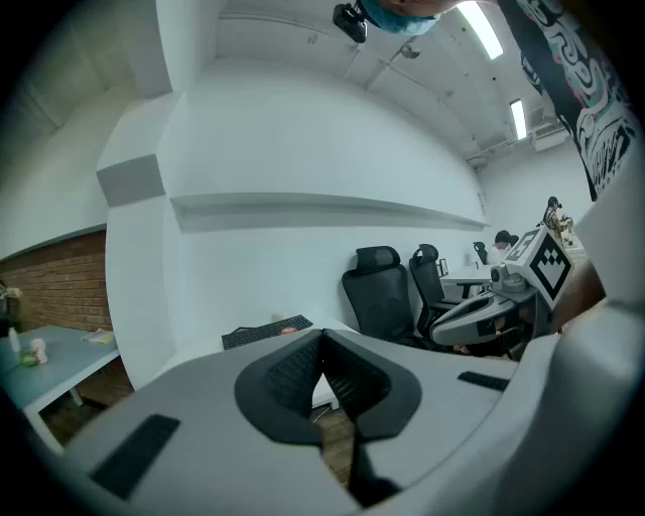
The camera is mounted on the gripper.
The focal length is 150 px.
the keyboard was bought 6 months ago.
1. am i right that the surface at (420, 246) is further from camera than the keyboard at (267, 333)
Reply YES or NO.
YES
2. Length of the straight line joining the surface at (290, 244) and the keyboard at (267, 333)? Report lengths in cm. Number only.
52.7
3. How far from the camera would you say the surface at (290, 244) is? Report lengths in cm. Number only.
93.7
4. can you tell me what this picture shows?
a fisheye view of a white-walled room with a gripper in front, black office chairs, a keyboard, tables and a few people around.
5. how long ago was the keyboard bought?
the keyboard was bought 6 months ago.
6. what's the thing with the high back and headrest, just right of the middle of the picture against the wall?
a black office chair
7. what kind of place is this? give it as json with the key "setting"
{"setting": "indoor office or workspace"}
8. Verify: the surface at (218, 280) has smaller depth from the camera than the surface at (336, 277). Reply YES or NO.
YES
